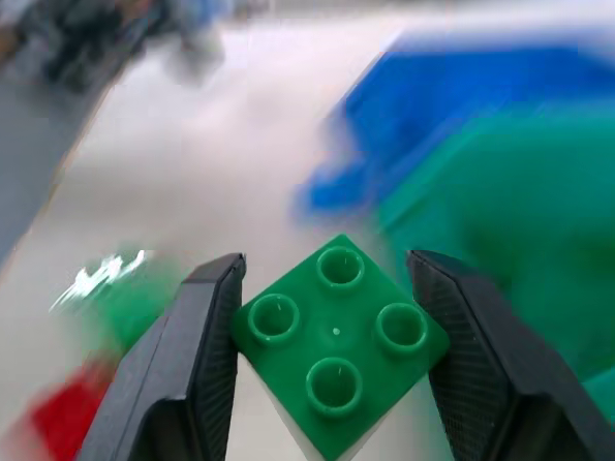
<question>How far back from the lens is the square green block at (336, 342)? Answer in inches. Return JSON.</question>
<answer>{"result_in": 3.0}</answer>
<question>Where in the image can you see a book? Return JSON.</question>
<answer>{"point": null}</answer>
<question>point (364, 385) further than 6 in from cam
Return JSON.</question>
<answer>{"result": false}</answer>
